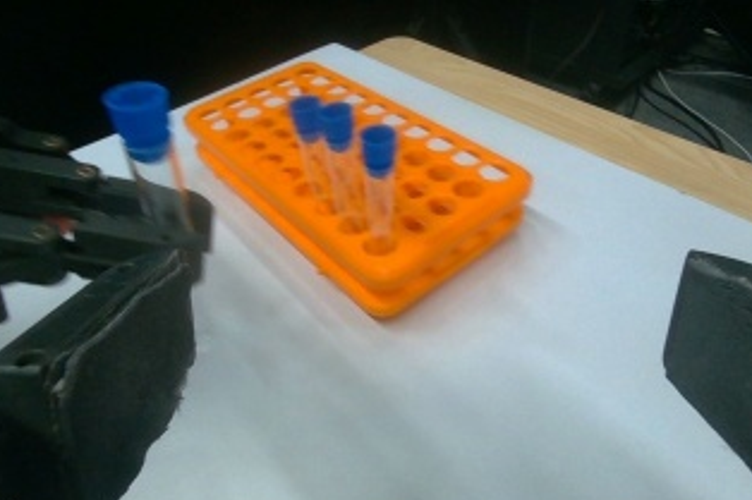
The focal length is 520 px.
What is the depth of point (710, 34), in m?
1.803
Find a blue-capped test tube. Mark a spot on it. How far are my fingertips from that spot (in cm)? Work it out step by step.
Where the fingertips would meet: pixel (416, 283), depth ≈ 11.2 cm
Blue-capped test tube: pixel (135, 101), depth ≈ 14.5 cm
Forward = object depth - fingertip depth = 14.5 - 11.2 = 3.3 cm
Right of the fingertips ≈ -7.6 cm
Down from the fingertips ≈ -4.9 cm
Total distance = √(forward² + right² + down²) = √(3.3² + (-7.6)² + (-4.9)²) = 9.6 cm
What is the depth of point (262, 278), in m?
0.328
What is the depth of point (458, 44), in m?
1.511
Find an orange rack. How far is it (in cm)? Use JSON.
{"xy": [463, 190], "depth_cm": 30.8}
